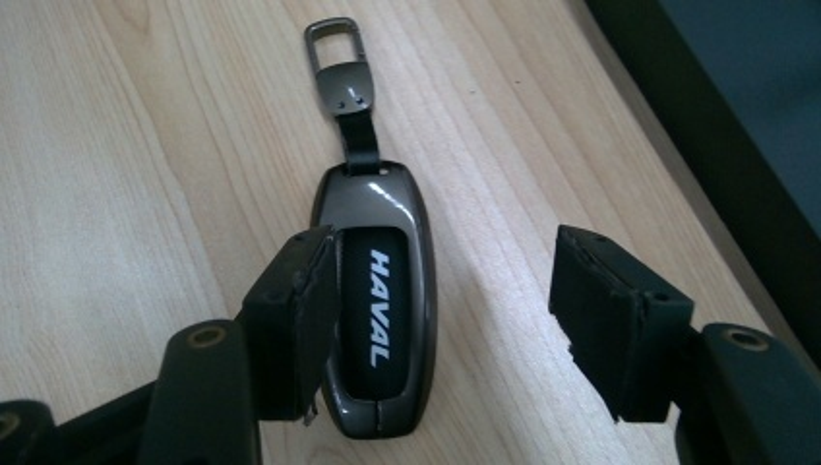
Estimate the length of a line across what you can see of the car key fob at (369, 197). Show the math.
Real span ~ 14.2 cm
Endpoints: (359, 38), (386, 436)
Apparent span = sqrt((386 - 359)**2 + (436 - 38)**2) = 399 px
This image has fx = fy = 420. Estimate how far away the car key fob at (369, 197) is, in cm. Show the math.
Depth = focal length * real span / apparent span = 420 * 14.2 / 399 = 14.9 cm
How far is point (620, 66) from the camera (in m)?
0.17
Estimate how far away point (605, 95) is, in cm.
16.5
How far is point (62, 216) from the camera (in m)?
0.15
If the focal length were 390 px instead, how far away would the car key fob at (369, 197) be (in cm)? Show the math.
Depth = focal length * real span / apparent span = 390 * 14.2 / 399 = 13.9 cm
